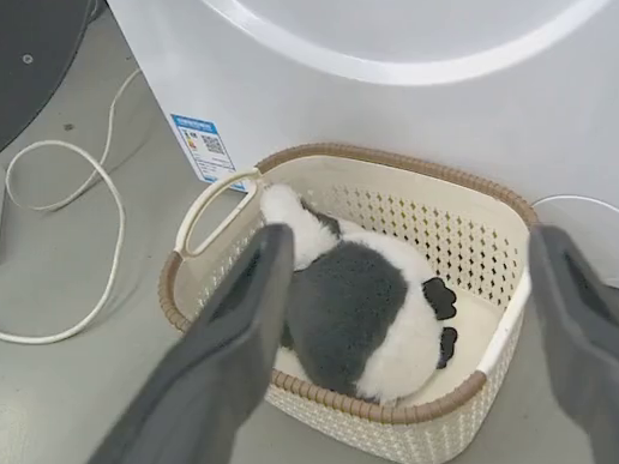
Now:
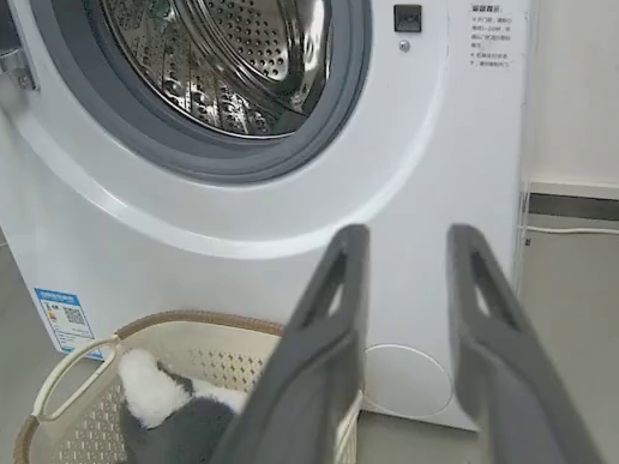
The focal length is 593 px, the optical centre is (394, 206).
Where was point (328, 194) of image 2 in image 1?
[505, 3]
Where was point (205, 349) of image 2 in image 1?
[351, 187]
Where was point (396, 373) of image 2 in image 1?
[575, 228]
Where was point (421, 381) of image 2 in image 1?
[608, 239]
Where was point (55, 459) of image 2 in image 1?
[202, 295]
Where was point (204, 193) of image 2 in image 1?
[348, 0]
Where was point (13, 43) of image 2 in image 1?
out of view
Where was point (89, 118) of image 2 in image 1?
out of view
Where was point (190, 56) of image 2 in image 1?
out of view
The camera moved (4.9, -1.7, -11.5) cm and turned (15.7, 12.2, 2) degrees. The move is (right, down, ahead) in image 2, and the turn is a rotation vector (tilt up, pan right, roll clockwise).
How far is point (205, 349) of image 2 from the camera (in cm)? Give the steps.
Same point in image 1: (351, 187)
Lens distortion: small
Without the rotation = (351, 187) rotated by (-15.7, -12.2, -2) degrees = (218, 360)
Shift in x = 218 - 205 = 13 px
Pixels from centre = 218 - 394 = -176 px
Depth = (focal length · move right - pixels from centre · move ahead) / shift = (593 · 4.9 - (-176) · (-11.5)) / 13 = (2905.7 - 2024) / 13 = 881.7 / 13 = 67.8 cm
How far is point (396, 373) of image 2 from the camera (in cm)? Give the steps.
Same point in image 1: (575, 228)
Lens distortion: small
Without the rotation = (575, 228) rotated by (-15.7, -12.2, -2) degrees = (452, 388)
Shift in x = 452 - 396 = 56 px
Pixels from centre = 452 - 394 = 58 px
Depth = (focal length · move right - pixels from centre · move ahead) / shift = (593 · 4.9 - 58 · (-11.5)) / 56 = (2905.7 - (-667)) / 56 = 3572.7 / 56 = 63.8 cm
